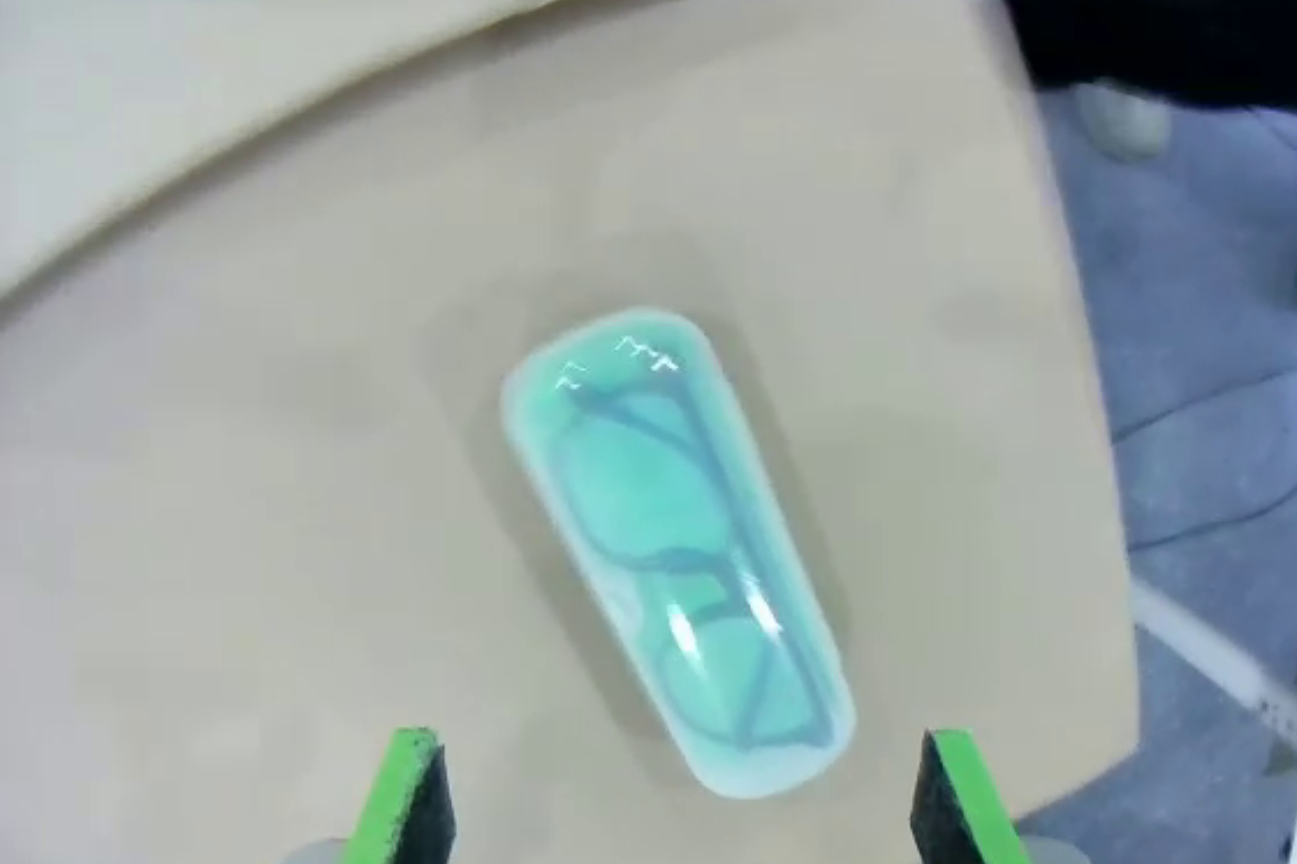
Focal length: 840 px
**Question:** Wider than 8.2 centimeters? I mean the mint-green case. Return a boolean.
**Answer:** false

